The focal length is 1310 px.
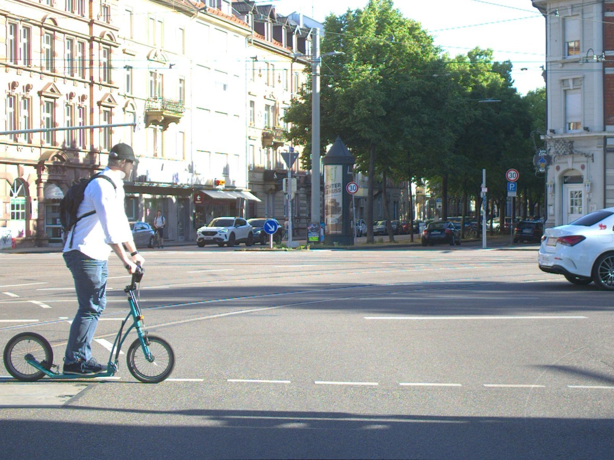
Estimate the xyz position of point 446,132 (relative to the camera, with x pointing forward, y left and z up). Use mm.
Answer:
(69066, -7351, 5106)

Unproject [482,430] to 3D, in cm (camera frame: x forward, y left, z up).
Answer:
(893, -119, -135)

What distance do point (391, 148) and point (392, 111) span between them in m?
7.08

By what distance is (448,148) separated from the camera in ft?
229

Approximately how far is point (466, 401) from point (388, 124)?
5882 cm

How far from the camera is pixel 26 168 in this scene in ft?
215

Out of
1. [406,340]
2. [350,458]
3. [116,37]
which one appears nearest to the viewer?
[350,458]

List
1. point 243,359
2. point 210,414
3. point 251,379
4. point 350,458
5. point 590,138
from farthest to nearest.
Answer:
point 590,138 → point 243,359 → point 251,379 → point 210,414 → point 350,458

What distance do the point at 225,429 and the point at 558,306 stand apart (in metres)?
11.2

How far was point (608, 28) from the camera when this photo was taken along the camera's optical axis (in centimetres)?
5733

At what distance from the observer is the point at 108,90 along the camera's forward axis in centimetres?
7367

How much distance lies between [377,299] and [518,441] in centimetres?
1132

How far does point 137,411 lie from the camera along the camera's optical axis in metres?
9.23

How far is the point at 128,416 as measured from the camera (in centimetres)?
904

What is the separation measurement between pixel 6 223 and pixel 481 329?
50341 millimetres

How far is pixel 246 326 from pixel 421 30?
2217 inches

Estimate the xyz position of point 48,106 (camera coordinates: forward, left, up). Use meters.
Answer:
(67.62, 13.28, 6.30)

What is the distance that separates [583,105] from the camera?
5884cm

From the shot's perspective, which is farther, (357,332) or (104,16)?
(104,16)

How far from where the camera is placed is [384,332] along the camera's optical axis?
15.3 meters

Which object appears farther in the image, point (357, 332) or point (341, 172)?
point (341, 172)

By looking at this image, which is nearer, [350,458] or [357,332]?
[350,458]

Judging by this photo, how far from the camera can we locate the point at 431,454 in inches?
314
